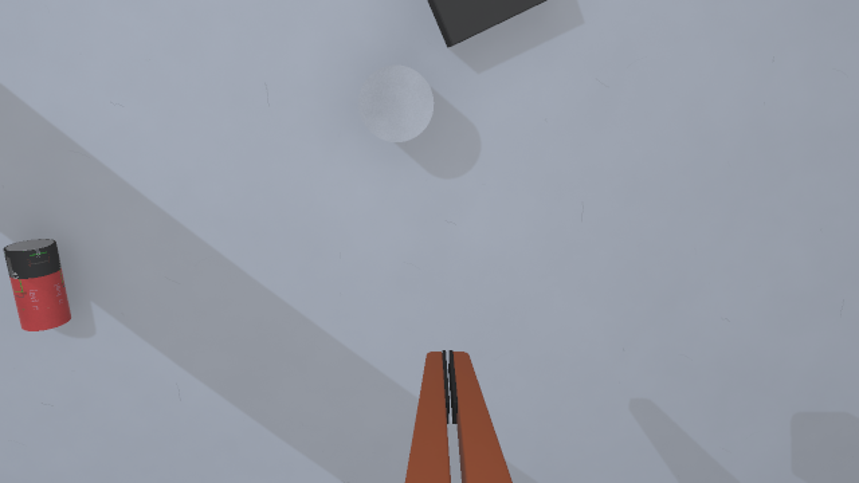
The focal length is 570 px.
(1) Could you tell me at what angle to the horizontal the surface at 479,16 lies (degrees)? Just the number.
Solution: 0
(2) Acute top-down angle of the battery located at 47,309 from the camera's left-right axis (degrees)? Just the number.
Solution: 90
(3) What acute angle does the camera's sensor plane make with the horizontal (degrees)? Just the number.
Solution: 17
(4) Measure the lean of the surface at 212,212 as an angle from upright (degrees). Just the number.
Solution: 90
